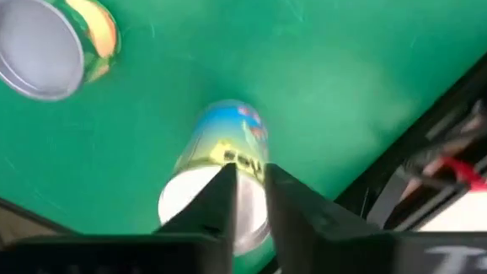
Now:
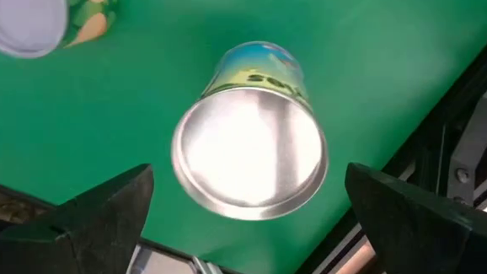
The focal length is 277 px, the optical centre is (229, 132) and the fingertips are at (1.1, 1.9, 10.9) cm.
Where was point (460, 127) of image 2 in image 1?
[378, 192]
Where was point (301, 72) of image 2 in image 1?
[265, 135]
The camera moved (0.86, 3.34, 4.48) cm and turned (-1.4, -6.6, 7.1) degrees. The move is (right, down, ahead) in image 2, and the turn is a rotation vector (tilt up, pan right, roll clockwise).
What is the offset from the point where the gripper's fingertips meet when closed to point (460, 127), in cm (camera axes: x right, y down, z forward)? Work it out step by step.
Match in image 1: (378, 192)
Lens distortion: small
With the camera's turn undone = (378, 192) rotated by (1.4, 6.6, -7.1) degrees = (428, 167)
Parallax in y = 167 − 127 = 40 px
Pixels from centre = 167 − 132 = 35 px
Depth = (focal length × move down − pixels from centre × move ahead) ÷ parallax = (277 × 3.34 − 35 × 4.48) ÷ 40 = (925.18 − 156.8) ÷ 40 = 768.38 ÷ 40 = 19.2 cm
Right of the camera ≈ 16.3 cm
Down from the camera ≈ -0.4 cm
Offset = (right, down, depth) − fingertips = (16.3, -0.4, 19.2) − (1.1, 1.9, 10.9) = (15.2, -2.3, 8.3) cm
Would the fingertips close on that exact spot? no
